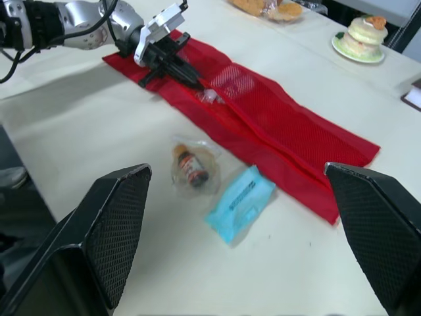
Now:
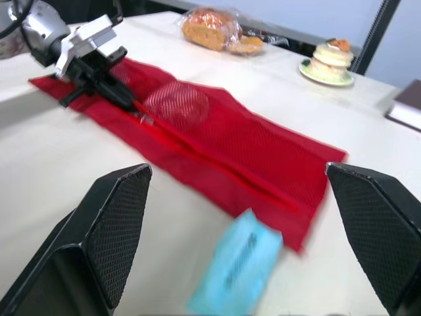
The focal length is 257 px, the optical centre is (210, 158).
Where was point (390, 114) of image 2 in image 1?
[406, 98]
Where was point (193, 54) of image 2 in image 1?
[233, 19]
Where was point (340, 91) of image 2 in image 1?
[367, 69]
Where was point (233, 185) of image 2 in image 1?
[248, 147]
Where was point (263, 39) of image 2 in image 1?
[303, 5]
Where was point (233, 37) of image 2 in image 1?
[271, 4]
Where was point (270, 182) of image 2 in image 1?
[277, 148]
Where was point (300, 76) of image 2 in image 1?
[332, 50]
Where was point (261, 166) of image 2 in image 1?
[273, 134]
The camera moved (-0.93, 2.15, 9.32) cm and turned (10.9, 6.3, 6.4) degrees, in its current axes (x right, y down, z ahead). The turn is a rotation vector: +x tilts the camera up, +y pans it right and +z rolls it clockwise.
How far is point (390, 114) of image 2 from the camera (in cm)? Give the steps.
Match in image 1: (406, 98)
Lens distortion: too large to triangulate
Depth by eye ~ 45.8 cm
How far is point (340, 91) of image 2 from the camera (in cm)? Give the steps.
Match in image 1: (367, 69)
Lens distortion: small
Corrected for the turn = (367, 69) rotated by (-10.9, -6.3, -6.4) degrees = (317, 111)
Shift in x = 317 - 340 = -23 px
Pixels from centre = 317 - 210 = 107 px
Depth = (focal length * move right - pixels from centre * move ahead) / shift = (257 * (-0.93) - 107 * 9.32) / (-23) = (-239.01 - 997.24) / (-23) = -1236.25 / (-23) = 53.8 cm
